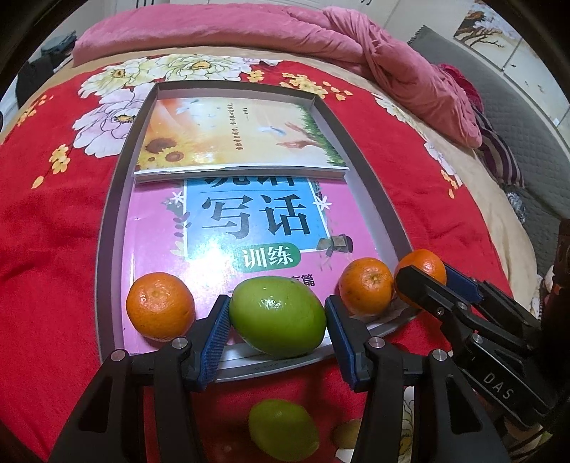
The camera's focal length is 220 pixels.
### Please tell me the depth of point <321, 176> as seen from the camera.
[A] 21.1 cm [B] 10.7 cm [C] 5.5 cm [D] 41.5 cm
A

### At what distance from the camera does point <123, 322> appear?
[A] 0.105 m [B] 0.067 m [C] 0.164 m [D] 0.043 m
A

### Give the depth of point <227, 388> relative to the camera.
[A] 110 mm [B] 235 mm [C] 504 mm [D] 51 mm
A

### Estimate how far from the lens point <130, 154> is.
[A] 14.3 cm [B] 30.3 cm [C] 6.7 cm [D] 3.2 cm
A

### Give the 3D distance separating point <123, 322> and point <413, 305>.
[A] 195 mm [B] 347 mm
A

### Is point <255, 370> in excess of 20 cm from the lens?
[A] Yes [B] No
B

